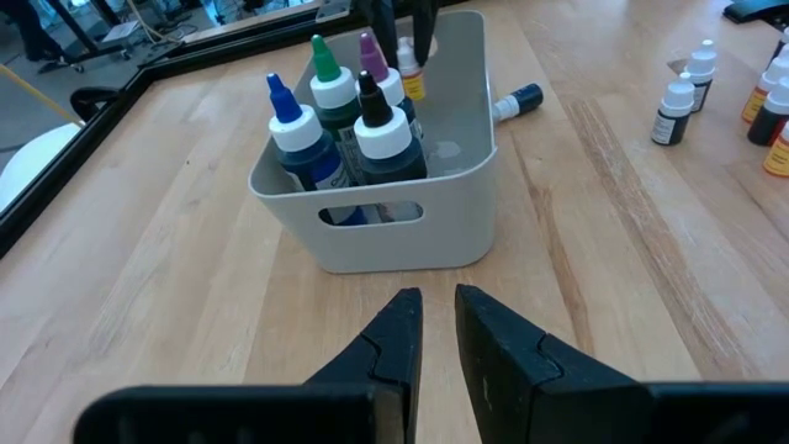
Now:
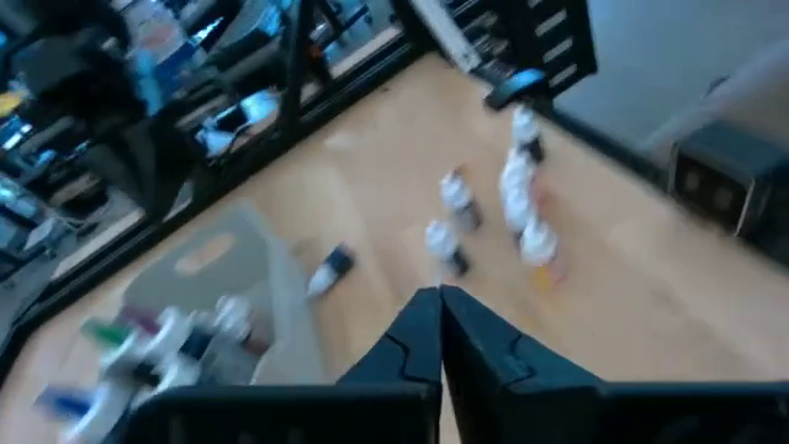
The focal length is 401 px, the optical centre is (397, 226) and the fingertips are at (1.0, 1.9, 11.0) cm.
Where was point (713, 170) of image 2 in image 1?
out of view
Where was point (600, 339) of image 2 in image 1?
out of view
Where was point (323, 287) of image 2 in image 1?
[504, 116]
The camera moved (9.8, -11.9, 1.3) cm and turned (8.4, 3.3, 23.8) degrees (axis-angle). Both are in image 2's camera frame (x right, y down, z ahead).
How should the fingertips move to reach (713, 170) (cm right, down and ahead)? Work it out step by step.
Match in image 1: out of view, so can't triangulate
Depth by eye ≈ 19.4 cm
Right of the camera ≈ 15.5 cm
Down from the camera ≈ -2.7 cm
Offset = (right, down, depth) - fingertips = (15.5, -2.7, 19.4) - (1.0, 1.9, 11.0) = (14.5, -4.6, 8.4) cm
Between the fingers? no
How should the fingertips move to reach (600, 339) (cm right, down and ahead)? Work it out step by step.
Match in image 1: out of view, so can't triangulate
Depth by eye ≈ 21.6 cm
Right of the camera ≈ 11.1 cm
Down from the camera ≈ 6.2 cm
Offset = (right, down, depth) - fingertips = (11.1, 6.2, 21.6) - (1.0, 1.9, 11.0) = (10.1, 4.3, 10.6) cm
Between the fingers? no
